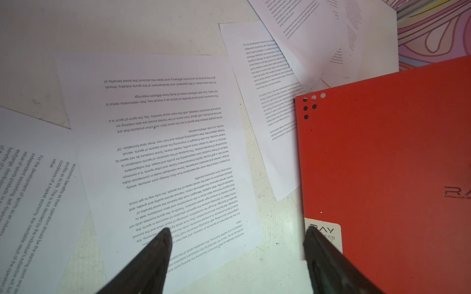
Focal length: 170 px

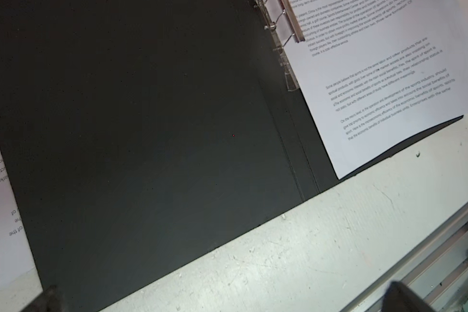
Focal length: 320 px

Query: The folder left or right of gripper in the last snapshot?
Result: left
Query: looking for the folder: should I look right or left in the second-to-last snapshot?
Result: right
